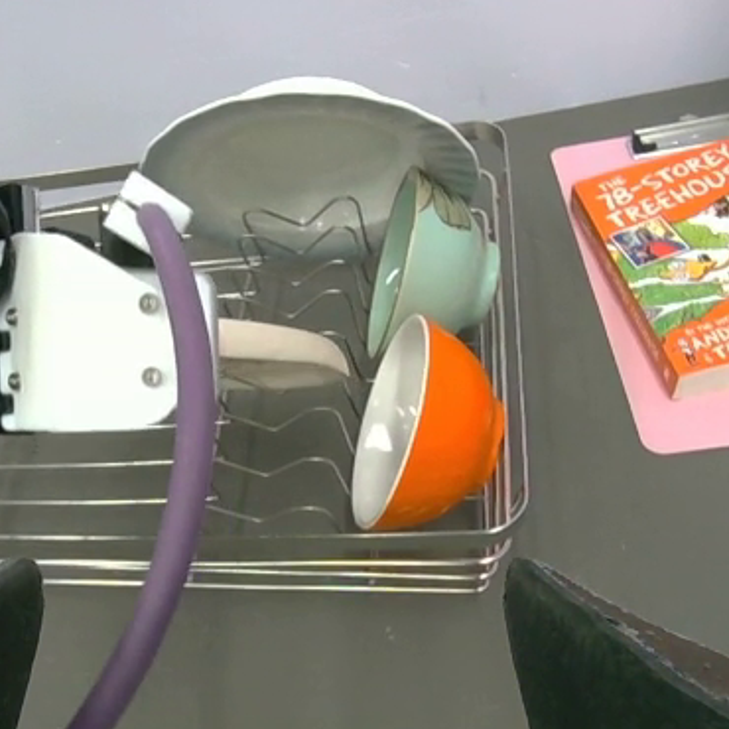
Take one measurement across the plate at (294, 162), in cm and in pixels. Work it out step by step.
Real span ≈ 18.6 cm
Edge pixels: (142, 167), (477, 167)
Span in the image = 477 - 142 = 335 px
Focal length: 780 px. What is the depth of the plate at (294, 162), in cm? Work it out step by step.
Depth = focal length · real span / span in the image = 780 · 18.6 / 335 = 43.3 cm
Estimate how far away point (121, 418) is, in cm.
22.1
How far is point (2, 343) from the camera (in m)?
0.24
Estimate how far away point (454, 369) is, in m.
0.37
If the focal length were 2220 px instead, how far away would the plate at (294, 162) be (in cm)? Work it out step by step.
Depth = focal length · real span / span in the image = 2220 · 18.6 / 335 = 123.3 cm
